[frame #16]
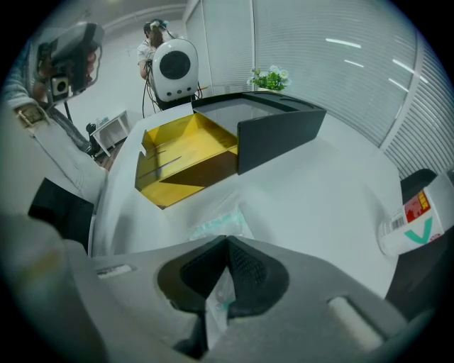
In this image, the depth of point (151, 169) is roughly 15.8 centimetres.
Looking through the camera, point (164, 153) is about 21.0 centimetres away.
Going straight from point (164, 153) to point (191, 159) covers 7.6 centimetres.
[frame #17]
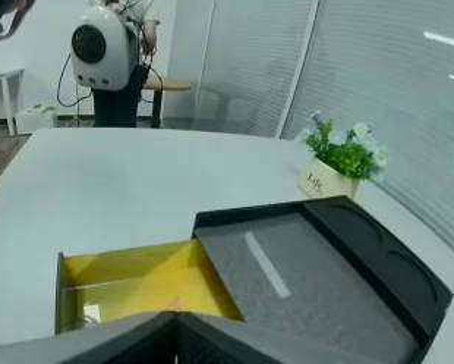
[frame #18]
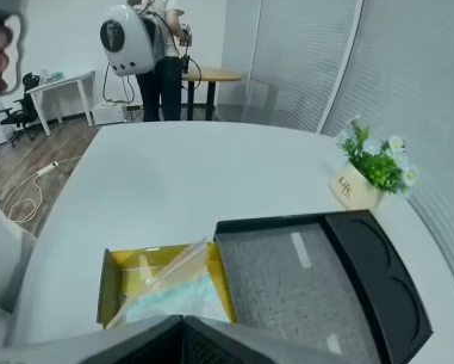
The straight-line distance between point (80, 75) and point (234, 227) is 291.6 centimetres.
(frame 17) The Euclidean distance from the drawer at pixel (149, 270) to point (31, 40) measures 332.9 centimetres.
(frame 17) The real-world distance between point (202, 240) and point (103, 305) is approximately 11.2 centimetres.
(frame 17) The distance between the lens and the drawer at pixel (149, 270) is 20.2 centimetres.
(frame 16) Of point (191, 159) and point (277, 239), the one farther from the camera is point (191, 159).
